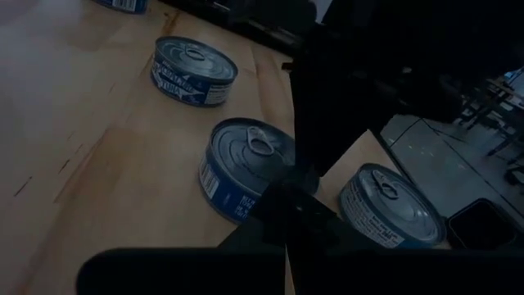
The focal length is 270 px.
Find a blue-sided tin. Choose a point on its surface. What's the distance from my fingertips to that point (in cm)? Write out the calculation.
Where the fingertips would meet: pixel (288, 196), depth ≈ 11.0 cm
Blue-sided tin: pixel (193, 72), depth ≈ 24.1 cm
Ahead = object depth − fingertip depth = 24.1 − 11.0 = 13.1 cm
Right of the fingertips ≈ -7.4 cm
Down from the fingertips ≈ -8.9 cm
Total distance = √(ahead² + right² + down²) = √(13.1² + (-7.4)² + (-8.9)²) = 17.5 cm
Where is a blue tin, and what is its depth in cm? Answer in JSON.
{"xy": [248, 159], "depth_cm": 17.9}
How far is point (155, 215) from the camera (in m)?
0.155
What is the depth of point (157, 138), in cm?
20.4
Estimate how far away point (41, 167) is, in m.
0.147
